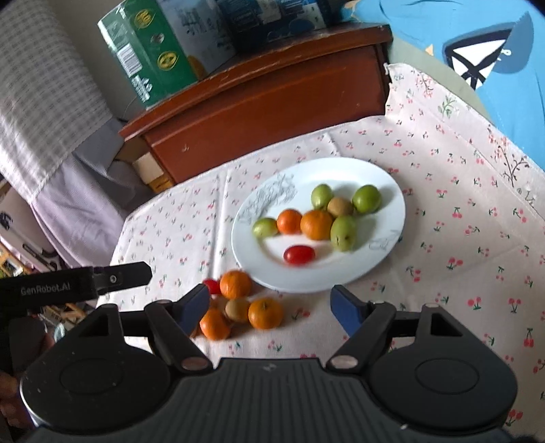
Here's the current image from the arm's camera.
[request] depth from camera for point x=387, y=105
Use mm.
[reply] 361 mm
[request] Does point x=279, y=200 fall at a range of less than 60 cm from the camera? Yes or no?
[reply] yes
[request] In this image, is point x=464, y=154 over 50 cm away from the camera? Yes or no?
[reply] no
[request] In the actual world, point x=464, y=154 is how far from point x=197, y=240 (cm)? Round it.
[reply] 38 cm
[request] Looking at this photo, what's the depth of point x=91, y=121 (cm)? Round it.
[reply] 51 cm
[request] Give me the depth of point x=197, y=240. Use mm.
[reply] 359 mm
